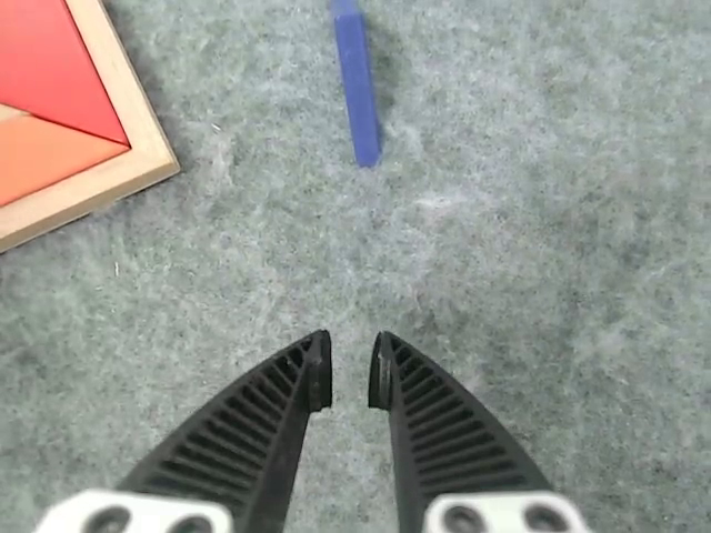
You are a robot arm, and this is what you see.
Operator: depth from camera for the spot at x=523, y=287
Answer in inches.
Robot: 6.8 inches
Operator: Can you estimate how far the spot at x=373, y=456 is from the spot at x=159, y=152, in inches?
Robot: 4.8 inches
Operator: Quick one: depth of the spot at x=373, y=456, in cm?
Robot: 16.0 centimeters
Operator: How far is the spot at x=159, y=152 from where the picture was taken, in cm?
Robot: 16.5 centimeters
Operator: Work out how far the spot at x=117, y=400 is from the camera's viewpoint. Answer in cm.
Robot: 16.0 centimeters
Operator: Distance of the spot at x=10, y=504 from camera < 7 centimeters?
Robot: no
